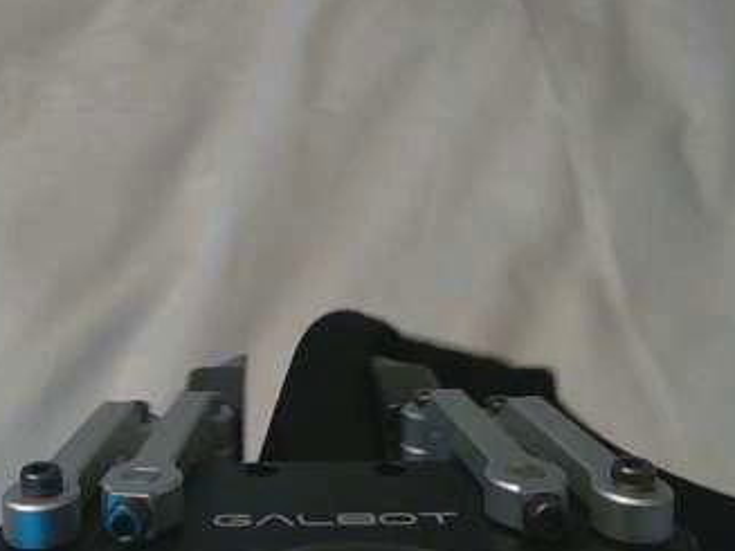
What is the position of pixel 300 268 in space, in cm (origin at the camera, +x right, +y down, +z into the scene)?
(-3.2, -0.4, 41.3)

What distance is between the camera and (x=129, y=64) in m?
0.553

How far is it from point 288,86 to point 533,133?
14.9 cm

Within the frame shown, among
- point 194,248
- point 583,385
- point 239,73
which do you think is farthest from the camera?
point 239,73

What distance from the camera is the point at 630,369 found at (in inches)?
15.20

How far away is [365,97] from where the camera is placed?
0.535m

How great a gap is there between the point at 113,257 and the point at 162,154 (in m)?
0.093

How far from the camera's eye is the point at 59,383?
1.132ft

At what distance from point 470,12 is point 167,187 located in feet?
0.977

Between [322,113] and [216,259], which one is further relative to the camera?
[322,113]

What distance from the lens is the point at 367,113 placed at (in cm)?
52.1

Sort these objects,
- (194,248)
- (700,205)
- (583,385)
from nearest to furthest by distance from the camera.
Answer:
(583,385), (194,248), (700,205)

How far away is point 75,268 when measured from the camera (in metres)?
0.390

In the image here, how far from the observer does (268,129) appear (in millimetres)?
500

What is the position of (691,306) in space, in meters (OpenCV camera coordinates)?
(0.144, 0.013, 0.425)

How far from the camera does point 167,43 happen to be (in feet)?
1.917

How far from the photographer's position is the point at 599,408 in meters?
0.367

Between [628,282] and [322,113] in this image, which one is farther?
[322,113]

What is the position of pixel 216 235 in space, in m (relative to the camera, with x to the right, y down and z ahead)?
(-0.073, -0.020, 0.424)

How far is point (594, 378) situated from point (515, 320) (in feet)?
0.136

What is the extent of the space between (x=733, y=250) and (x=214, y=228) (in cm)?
25.9

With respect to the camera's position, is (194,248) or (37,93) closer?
(194,248)

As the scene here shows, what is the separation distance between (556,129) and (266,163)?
0.172 metres
